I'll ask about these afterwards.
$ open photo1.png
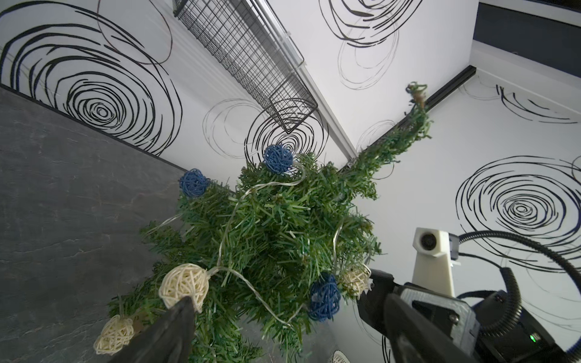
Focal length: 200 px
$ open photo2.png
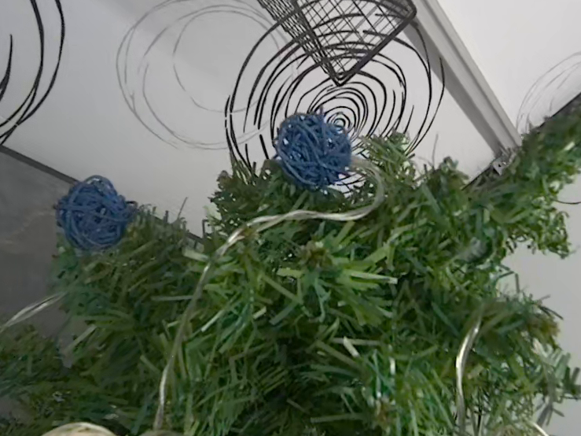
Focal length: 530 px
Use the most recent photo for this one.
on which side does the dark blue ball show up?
Left
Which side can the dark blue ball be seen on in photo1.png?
Left
